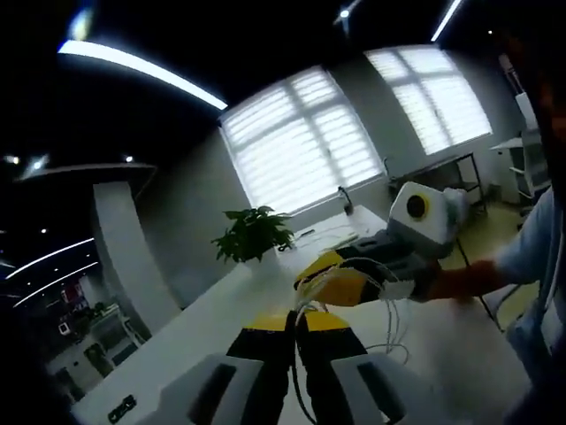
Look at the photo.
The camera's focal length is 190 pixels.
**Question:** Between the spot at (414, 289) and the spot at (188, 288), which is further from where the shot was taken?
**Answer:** spot at (188, 288)

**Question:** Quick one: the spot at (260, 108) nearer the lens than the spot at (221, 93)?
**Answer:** No

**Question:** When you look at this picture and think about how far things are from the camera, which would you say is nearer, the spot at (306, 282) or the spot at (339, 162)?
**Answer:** spot at (306, 282)

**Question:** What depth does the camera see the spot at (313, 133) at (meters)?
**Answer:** 2.24

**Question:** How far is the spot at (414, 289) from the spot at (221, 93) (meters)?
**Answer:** 2.80

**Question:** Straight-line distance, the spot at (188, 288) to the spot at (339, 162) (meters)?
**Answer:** 3.31

